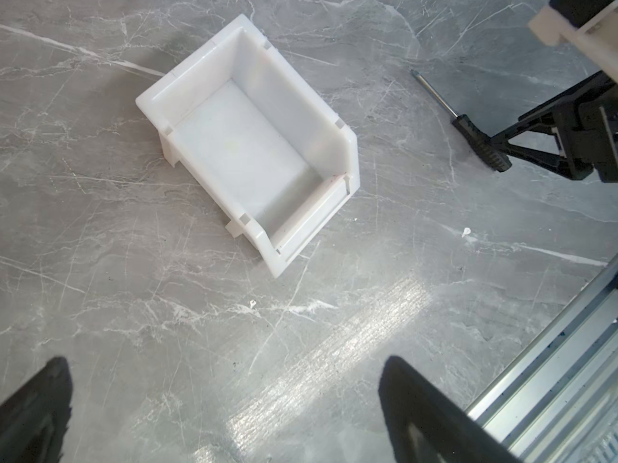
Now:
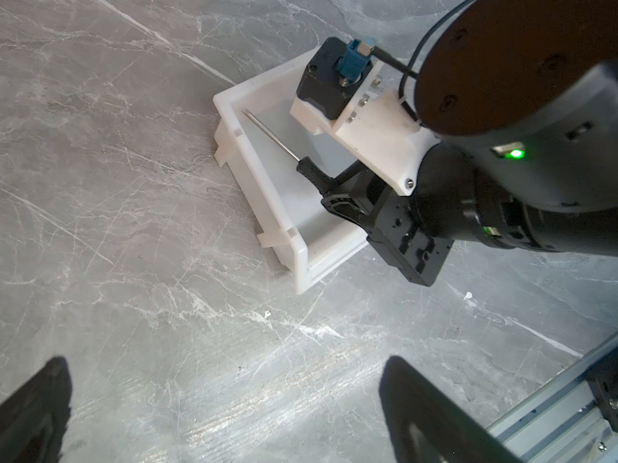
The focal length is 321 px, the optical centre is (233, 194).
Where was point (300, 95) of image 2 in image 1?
moved
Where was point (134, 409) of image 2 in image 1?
[135, 430]
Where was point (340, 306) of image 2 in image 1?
[328, 276]
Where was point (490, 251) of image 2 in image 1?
[482, 179]
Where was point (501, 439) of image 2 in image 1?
[530, 372]
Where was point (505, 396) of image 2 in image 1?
[526, 326]
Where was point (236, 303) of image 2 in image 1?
[218, 300]
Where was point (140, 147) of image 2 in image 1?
[88, 169]
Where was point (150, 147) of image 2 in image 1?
[98, 166]
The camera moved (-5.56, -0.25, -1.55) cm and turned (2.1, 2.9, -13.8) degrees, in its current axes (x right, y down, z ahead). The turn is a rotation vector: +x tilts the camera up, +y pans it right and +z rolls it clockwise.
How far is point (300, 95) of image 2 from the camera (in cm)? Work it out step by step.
Match in image 1: it moved, so can't triangulate
Depth ≈ 20.3 cm
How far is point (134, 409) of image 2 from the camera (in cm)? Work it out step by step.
Match in image 1: (135, 430)
Lens distortion: small, but non-square pixels can throw off triangulation
Depth ≈ 27.8 cm
